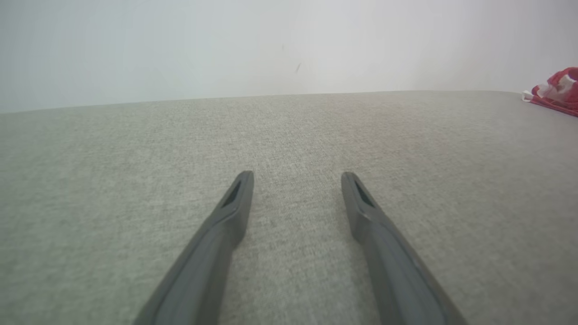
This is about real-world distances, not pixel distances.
* **distance from pixel 116,286 to pixel 238,46:** 414 mm
* **depth to pixel 116,286:** 68 mm
* **camera depth of pixel 158,198:** 96 mm
* **measured distance pixel 501,241 to pixel 331,48:** 450 mm
